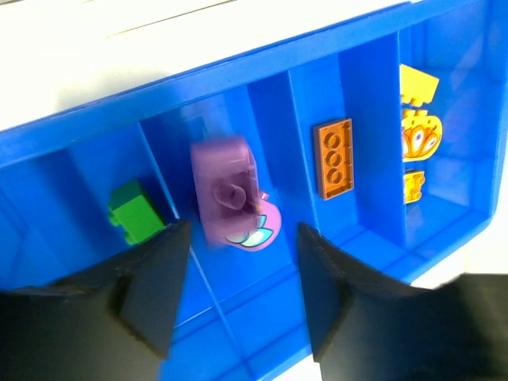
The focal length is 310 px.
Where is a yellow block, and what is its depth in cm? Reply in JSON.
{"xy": [418, 85], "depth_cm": 24.7}
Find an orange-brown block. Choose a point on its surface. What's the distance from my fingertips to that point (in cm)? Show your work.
Where the fingertips would meet: pixel (241, 228), depth ≈ 14.9 cm
Orange-brown block: pixel (332, 138), depth ≈ 25.7 cm
Forward = object depth − fingertip depth = 25.7 − 14.9 = 10.8 cm
Right of the fingertips ≈ 7.1 cm
Down from the fingertips ≈ -6.2 cm
Straight-line distance = √(forward² + right² + down²) = √(10.8² + 7.1² + (-6.2)²) = 14.3 cm
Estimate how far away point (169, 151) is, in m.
0.207
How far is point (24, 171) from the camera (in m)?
0.172
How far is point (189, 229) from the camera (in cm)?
15.2
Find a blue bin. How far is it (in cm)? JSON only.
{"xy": [240, 329], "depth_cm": 24.2}
